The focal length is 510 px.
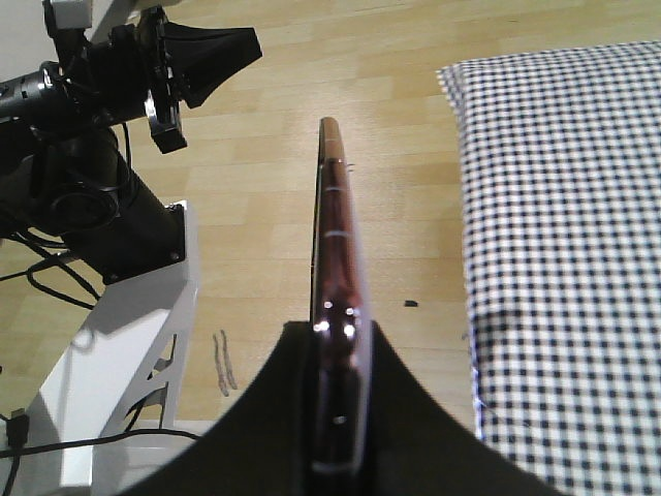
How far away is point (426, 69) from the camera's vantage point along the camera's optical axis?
72.35 inches

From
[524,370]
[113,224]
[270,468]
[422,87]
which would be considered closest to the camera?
[270,468]

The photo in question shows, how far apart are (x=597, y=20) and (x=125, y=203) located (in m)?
1.855

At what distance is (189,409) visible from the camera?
133.9cm

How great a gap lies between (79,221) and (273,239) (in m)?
1.156

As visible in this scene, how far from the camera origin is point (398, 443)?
2.82 inches

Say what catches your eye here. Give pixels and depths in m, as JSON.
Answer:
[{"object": "gingham bed", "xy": [567, 207], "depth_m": 0.774}, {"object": "phone", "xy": [333, 207], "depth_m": 0.117}]

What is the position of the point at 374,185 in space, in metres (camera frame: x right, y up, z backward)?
(0.140, 0.153, -1.600)

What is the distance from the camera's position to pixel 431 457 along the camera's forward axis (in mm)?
67

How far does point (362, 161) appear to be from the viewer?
65.50 inches

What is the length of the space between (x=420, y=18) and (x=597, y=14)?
0.618m

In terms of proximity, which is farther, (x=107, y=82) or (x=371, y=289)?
(x=371, y=289)

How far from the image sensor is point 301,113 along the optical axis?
1866 millimetres

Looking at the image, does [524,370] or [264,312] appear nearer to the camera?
[524,370]

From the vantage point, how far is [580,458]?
0.589 meters

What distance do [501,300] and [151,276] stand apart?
1.520 feet

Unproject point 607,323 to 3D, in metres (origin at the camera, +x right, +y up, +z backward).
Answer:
(0.358, -0.115, -0.666)

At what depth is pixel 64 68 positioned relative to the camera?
0.367 meters
